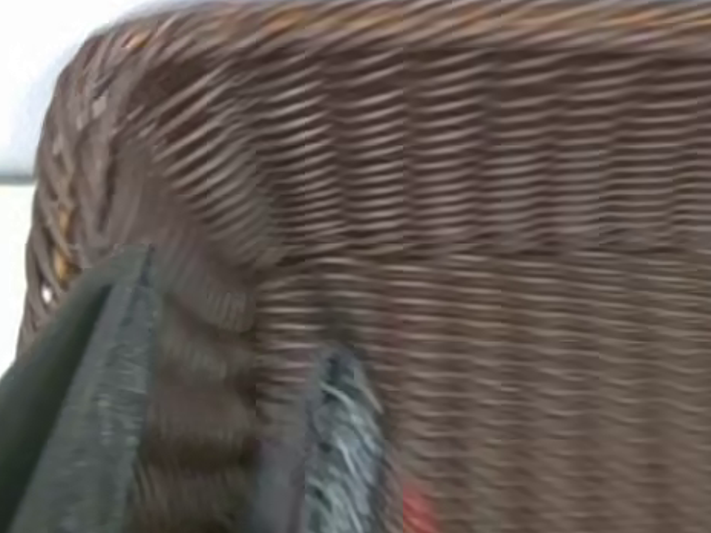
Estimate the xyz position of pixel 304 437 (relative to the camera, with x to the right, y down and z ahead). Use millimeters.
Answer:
(-16, 53, 308)

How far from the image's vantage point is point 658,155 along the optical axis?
0.943 feet

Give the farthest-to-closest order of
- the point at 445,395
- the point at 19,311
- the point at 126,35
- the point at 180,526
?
the point at 19,311
the point at 445,395
the point at 180,526
the point at 126,35

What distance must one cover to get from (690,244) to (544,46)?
113mm

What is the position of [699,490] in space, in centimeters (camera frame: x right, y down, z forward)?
(10.7, 7.0, 29.8)

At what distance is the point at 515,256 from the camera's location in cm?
33.0

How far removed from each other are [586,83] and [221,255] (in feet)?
0.411

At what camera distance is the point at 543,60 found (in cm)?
25.4

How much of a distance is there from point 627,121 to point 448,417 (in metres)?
0.106

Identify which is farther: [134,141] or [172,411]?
[172,411]

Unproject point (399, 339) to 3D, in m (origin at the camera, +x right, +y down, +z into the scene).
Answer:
(0.015, 0.024, 0.320)

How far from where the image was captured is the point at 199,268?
0.304 metres

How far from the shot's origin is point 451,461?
304 millimetres

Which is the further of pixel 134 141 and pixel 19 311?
pixel 19 311

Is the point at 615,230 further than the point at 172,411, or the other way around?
the point at 615,230

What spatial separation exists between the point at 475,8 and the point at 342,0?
1.32 inches

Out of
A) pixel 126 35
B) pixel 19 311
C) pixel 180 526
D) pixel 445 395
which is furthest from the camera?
pixel 19 311

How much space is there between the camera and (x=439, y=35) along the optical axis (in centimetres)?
24.8

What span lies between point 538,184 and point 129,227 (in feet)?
0.401

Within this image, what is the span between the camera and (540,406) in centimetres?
31.0

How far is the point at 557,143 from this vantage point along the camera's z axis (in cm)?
28.3

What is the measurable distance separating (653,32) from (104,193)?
0.142 metres

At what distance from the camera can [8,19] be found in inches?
10.67
